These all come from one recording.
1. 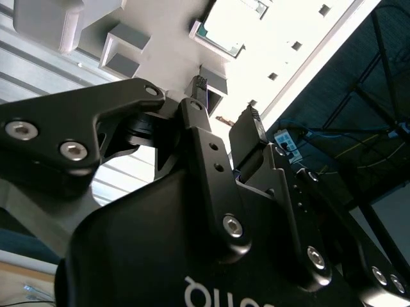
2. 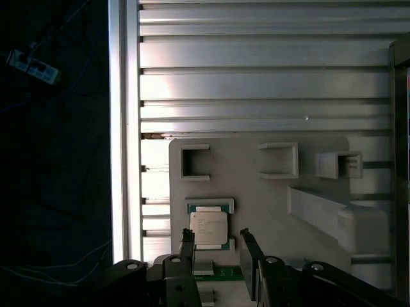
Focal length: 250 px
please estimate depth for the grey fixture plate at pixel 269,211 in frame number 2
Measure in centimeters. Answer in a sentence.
The distance from the camera to the grey fixture plate at pixel 269,211 in frame number 2 is 30.4 cm.
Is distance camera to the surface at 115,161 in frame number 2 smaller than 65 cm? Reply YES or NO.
YES
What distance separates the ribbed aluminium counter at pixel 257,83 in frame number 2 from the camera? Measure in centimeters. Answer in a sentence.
Measured from the camera, the ribbed aluminium counter at pixel 257,83 in frame number 2 is 31.0 cm away.
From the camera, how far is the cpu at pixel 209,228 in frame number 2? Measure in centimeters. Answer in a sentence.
The estimated depth of the cpu at pixel 209,228 in frame number 2 from the camera is 28.8 cm.
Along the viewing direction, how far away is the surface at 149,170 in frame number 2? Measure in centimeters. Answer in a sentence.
Seen from the camera, the surface at 149,170 in frame number 2 lies at a depth of 31.3 cm.
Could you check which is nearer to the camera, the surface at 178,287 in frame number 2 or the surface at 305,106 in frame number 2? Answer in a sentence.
The nearer to the camera, of the surface at 178,287 in frame number 2 and the surface at 305,106 in frame number 2, is the surface at 178,287 in frame number 2.
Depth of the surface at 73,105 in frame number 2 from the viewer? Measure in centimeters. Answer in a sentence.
The surface at 73,105 in frame number 2 appears at a camera distance of 114.3 cm.
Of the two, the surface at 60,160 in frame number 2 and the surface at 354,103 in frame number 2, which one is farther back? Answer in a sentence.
Between the surface at 60,160 in frame number 2 and the surface at 354,103 in frame number 2, the object deeper in the scene is the surface at 60,160 in frame number 2.
